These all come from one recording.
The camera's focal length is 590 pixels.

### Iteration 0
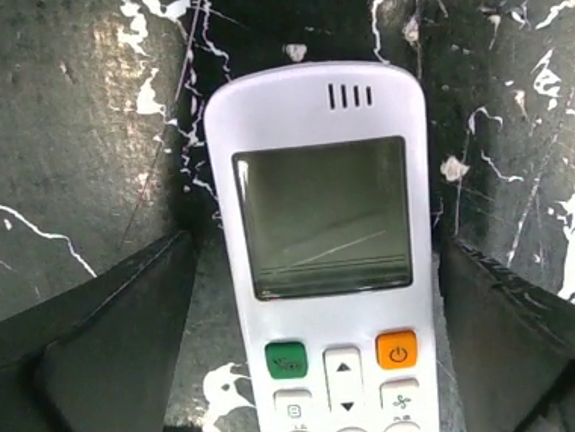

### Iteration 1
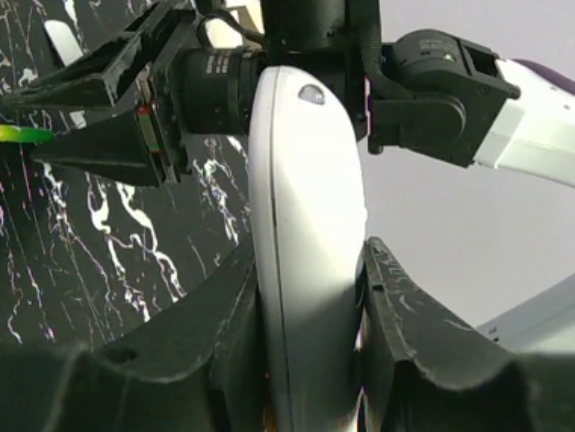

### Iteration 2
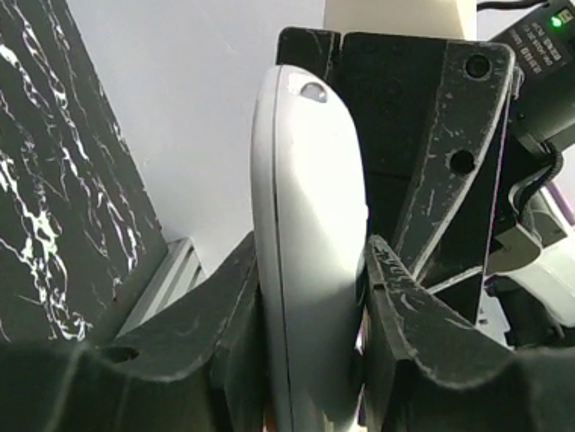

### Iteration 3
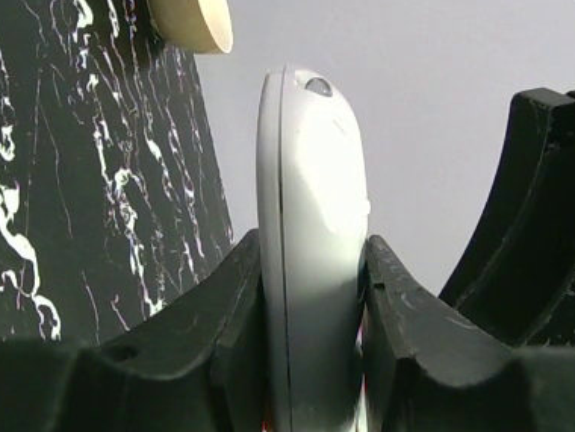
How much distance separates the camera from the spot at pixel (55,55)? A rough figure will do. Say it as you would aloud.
four hundred twelve millimetres
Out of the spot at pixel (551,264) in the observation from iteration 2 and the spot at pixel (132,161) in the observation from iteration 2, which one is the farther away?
the spot at pixel (132,161) in the observation from iteration 2
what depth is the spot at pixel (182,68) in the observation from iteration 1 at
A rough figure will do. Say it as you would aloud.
three hundred sixty-five millimetres
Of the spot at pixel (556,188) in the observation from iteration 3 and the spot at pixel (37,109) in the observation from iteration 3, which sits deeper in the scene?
the spot at pixel (37,109) in the observation from iteration 3
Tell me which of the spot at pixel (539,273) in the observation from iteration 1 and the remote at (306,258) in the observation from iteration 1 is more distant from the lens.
the spot at pixel (539,273) in the observation from iteration 1
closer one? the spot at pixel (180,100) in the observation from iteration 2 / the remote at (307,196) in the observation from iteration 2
the remote at (307,196) in the observation from iteration 2
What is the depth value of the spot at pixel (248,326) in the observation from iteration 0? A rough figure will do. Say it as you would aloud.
one hundred forty-one millimetres
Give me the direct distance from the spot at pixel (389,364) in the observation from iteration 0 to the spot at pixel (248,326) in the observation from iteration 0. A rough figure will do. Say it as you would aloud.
thirty-five millimetres
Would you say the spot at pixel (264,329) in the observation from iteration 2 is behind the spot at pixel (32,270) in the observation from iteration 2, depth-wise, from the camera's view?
no
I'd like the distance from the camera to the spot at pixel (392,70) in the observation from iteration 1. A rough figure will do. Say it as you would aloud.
three hundred fifty-four millimetres
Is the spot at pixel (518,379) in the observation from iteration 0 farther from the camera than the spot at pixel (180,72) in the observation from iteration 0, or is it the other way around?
the spot at pixel (180,72) in the observation from iteration 0
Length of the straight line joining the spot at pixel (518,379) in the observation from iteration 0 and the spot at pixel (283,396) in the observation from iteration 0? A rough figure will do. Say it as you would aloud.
seventy millimetres
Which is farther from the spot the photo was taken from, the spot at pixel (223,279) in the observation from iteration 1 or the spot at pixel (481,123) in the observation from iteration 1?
the spot at pixel (481,123) in the observation from iteration 1
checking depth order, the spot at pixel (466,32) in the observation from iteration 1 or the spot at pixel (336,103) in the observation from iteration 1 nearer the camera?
the spot at pixel (336,103) in the observation from iteration 1
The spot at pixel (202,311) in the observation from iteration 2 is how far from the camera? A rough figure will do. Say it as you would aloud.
ninety-four millimetres
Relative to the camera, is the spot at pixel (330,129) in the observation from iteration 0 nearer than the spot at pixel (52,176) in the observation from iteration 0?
yes
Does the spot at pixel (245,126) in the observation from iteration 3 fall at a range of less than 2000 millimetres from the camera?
yes
